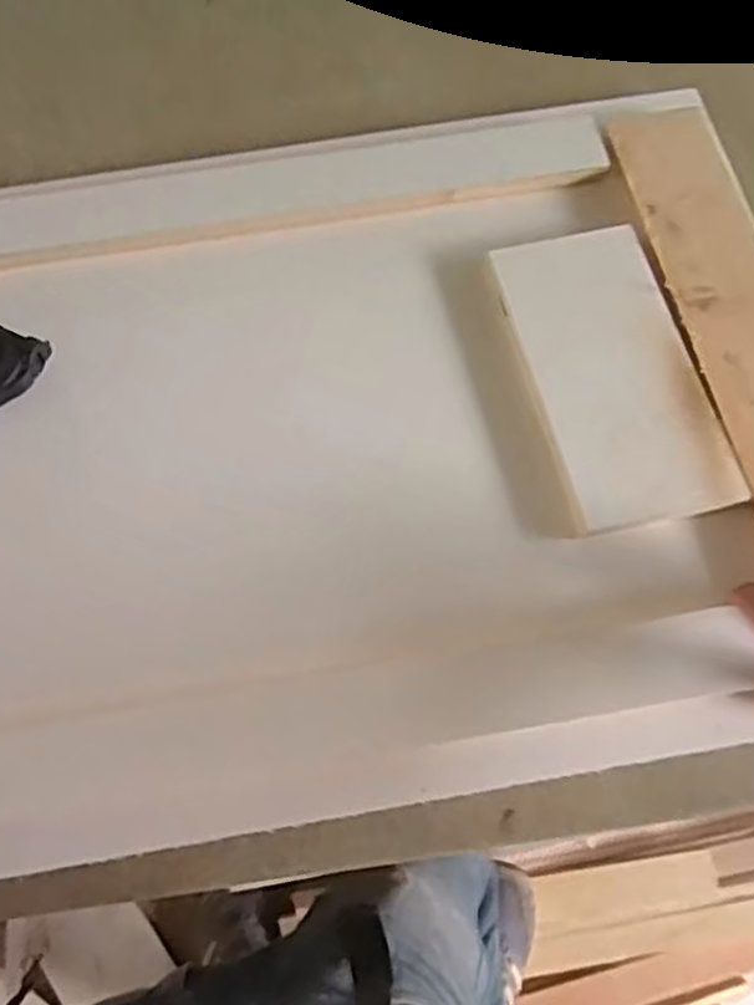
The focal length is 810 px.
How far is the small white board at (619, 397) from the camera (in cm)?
56.6
